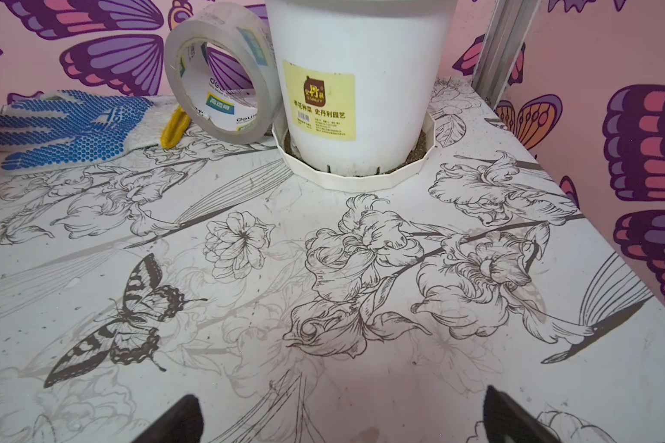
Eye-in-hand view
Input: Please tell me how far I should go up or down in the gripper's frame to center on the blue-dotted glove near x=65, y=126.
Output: Up: 55 mm
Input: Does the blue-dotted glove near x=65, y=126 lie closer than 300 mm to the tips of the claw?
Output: No
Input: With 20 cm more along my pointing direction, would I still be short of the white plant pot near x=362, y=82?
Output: No
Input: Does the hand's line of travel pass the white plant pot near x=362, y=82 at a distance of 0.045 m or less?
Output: No
